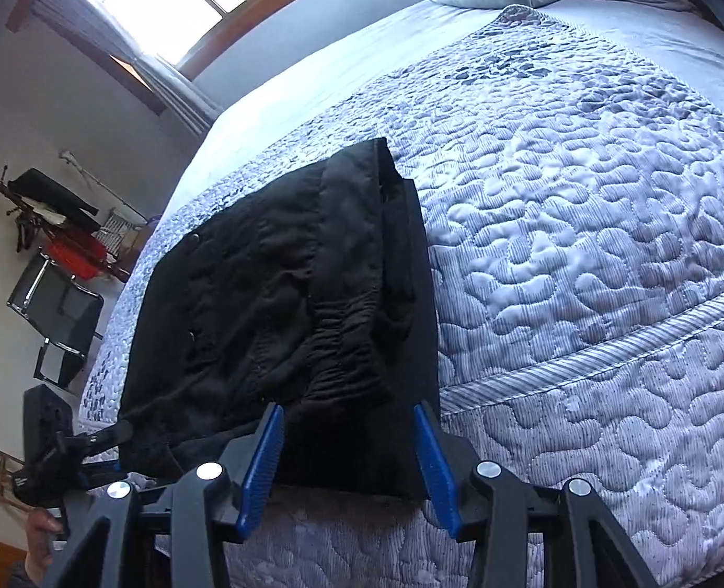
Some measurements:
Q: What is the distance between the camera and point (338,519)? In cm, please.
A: 16.6 cm
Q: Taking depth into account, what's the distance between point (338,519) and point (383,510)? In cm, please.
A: 3.2 cm
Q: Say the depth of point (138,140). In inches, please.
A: 71.6 in
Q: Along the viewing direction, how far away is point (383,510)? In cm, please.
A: 15.8 cm
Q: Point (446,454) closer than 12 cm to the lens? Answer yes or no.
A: yes
